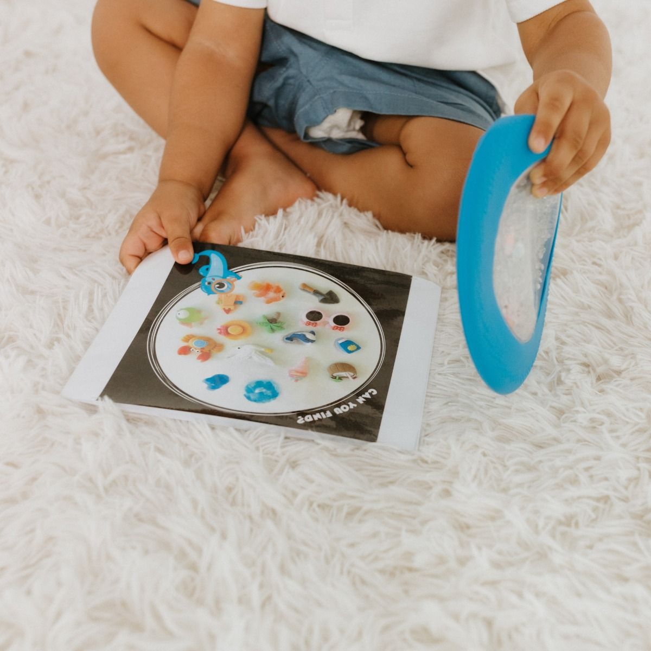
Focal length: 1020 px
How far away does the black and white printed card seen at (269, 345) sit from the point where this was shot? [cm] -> Its depth is about 87.9 cm.
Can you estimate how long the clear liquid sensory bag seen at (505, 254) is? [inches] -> About 8.1 in.
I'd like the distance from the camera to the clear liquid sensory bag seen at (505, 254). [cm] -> Maybe 77.2 cm.
